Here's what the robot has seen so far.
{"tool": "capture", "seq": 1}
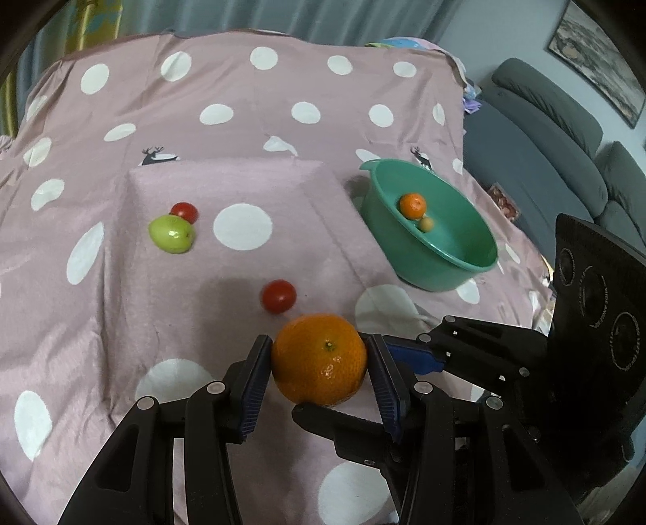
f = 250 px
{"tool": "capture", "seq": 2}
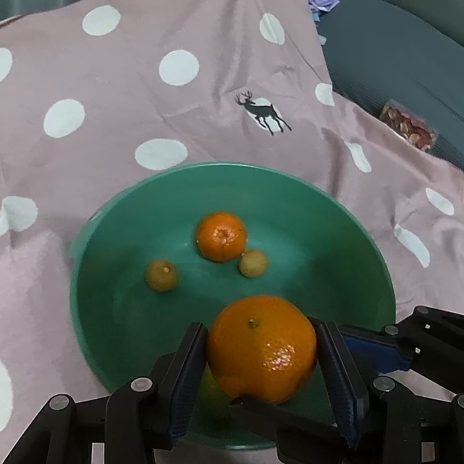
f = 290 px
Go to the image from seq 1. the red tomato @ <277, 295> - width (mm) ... 33
